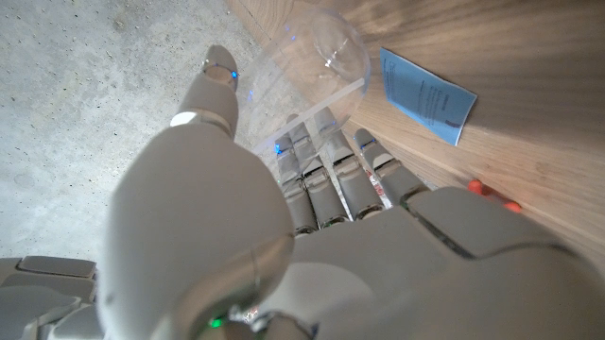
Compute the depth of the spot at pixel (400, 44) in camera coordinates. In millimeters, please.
Close to 147mm.
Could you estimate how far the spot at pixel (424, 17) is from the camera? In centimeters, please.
Close to 11.5cm.
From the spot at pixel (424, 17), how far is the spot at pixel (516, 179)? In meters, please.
About 0.129m apart.
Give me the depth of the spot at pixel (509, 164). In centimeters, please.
Roughly 14.8cm.
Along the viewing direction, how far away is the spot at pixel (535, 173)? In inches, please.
It's 5.3in away.
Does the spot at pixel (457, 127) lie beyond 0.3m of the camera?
No
